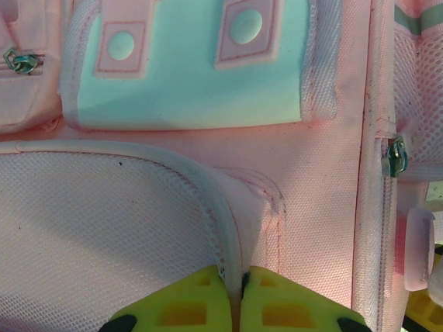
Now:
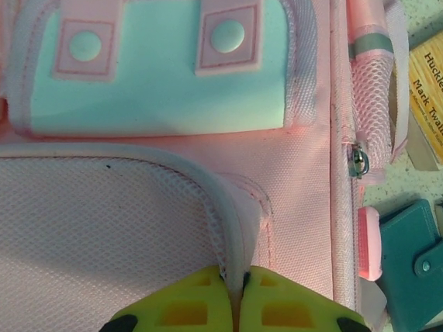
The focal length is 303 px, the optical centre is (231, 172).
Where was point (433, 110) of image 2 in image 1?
out of view
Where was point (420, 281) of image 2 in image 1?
out of view
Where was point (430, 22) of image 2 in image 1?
out of view
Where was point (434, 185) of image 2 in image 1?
out of view
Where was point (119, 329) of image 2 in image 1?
on the gripper
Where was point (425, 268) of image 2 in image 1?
out of view
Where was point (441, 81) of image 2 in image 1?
out of view
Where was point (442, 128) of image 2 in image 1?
out of view
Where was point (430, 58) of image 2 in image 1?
out of view
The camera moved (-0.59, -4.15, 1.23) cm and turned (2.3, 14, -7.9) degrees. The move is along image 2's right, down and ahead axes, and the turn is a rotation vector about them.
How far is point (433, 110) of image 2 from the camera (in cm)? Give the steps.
Same point in image 1: out of view, so can't triangulate
Depth by eye ≈ 26.4 cm
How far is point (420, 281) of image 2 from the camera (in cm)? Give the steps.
Same point in image 1: out of view, so can't triangulate
Depth by eye ≈ 27.5 cm
